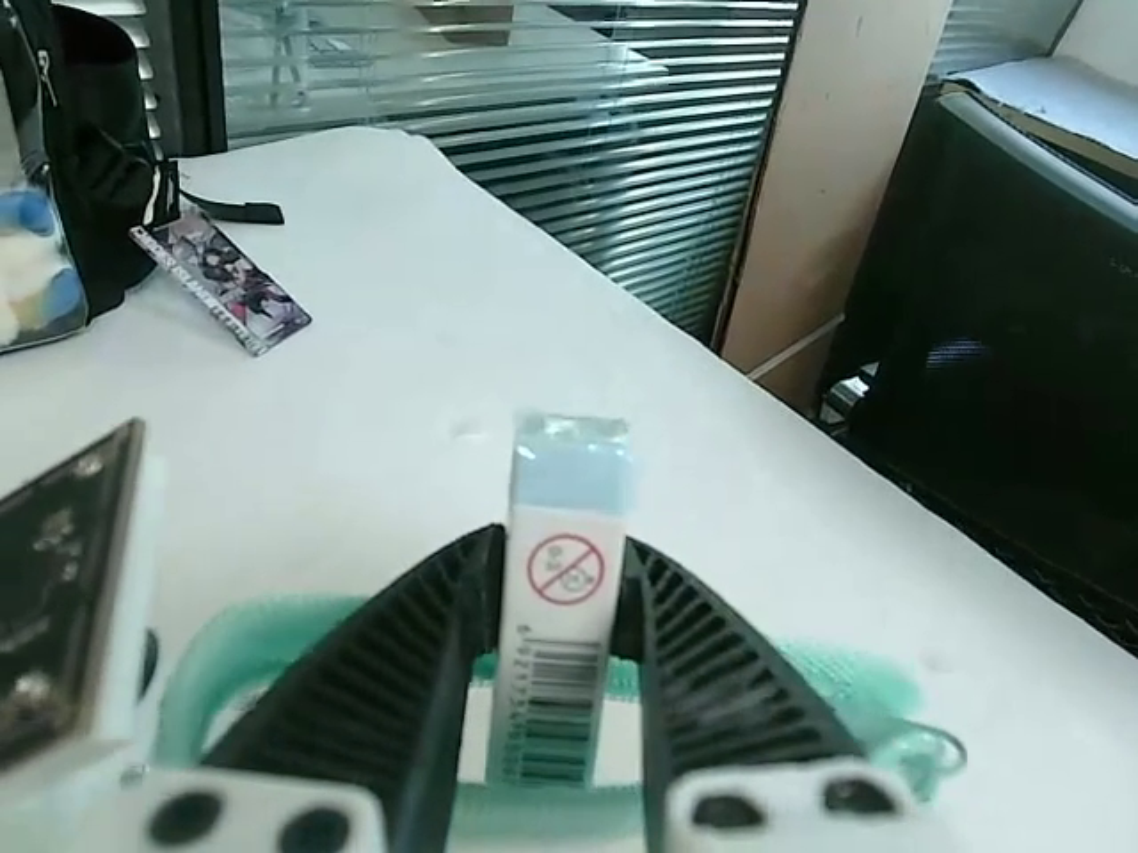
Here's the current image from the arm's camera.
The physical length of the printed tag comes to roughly 89 millimetres.
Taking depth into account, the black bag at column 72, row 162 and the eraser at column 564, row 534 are 393 millimetres apart.
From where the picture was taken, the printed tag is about 455 millimetres away.
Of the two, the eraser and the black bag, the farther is the black bag.
